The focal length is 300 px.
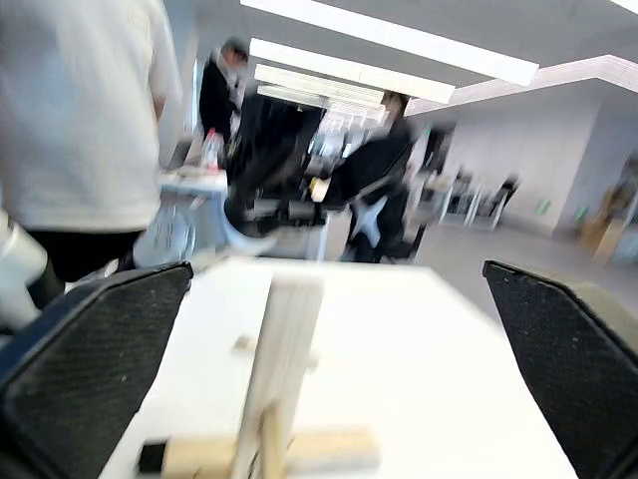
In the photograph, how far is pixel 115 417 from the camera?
0.067 m

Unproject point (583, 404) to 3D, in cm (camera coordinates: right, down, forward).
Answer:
(5.2, 3.1, 6.2)

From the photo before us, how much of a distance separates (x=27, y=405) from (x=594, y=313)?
0.341 ft

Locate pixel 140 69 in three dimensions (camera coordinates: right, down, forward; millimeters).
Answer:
(-529, -506, 832)

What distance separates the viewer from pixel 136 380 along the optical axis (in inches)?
2.93

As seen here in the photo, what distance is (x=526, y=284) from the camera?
0.077m

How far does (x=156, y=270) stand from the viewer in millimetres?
82

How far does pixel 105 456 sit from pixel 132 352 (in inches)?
0.86

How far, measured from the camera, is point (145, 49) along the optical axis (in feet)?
2.724

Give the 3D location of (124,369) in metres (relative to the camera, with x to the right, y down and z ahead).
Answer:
(-0.047, 0.027, 0.069)

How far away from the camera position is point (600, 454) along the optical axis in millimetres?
59

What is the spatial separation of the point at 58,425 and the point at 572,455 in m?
0.103

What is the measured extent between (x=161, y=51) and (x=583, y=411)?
3.882 ft

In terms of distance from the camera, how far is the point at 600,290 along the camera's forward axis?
65 mm

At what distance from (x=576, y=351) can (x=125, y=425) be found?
10.4 centimetres

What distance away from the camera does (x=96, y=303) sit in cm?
6.0

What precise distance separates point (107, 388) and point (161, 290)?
0.026 metres

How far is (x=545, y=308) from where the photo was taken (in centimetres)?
7.2
